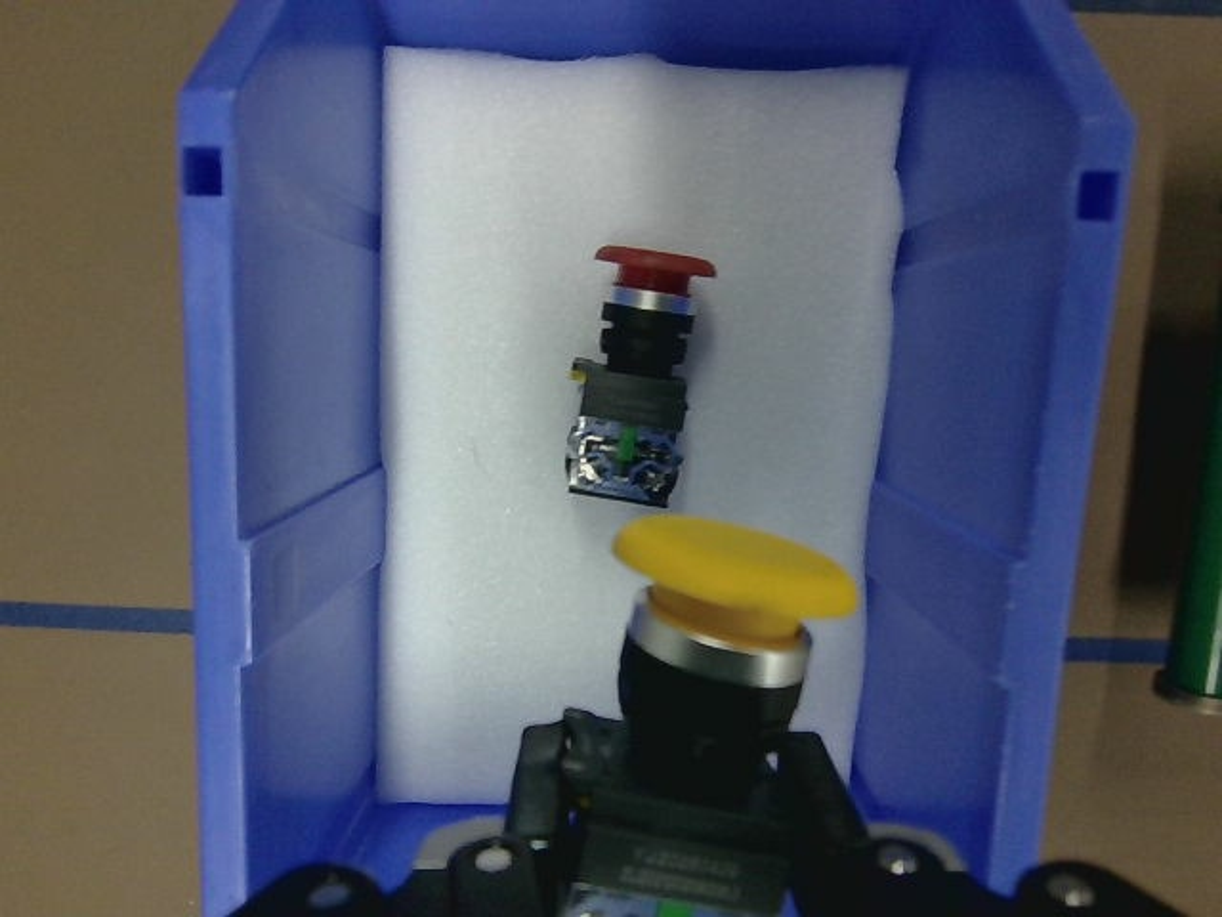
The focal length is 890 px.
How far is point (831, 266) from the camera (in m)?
0.299
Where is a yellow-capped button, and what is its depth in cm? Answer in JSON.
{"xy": [736, 583], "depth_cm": 14.4}
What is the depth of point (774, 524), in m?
0.312
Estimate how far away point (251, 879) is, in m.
0.219
